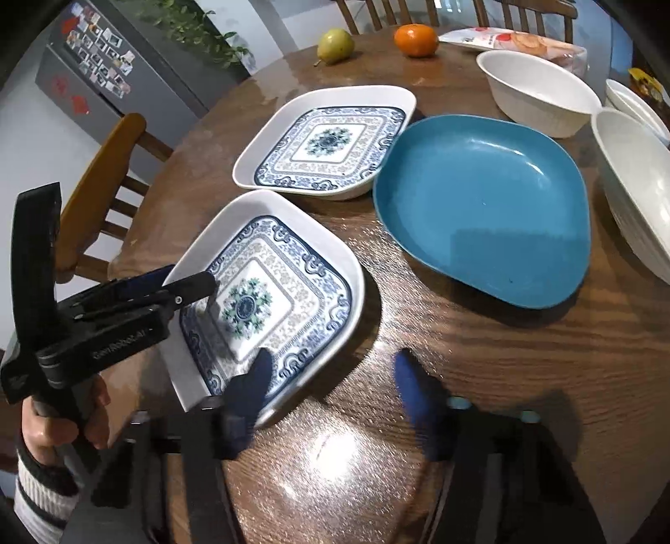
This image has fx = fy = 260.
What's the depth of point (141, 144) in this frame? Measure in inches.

16.5

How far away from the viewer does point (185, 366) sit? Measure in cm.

16.4

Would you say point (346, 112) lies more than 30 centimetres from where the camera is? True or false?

False

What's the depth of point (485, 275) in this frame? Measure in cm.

12.1

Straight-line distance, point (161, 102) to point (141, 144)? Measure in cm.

63.5

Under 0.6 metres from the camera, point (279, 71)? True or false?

True

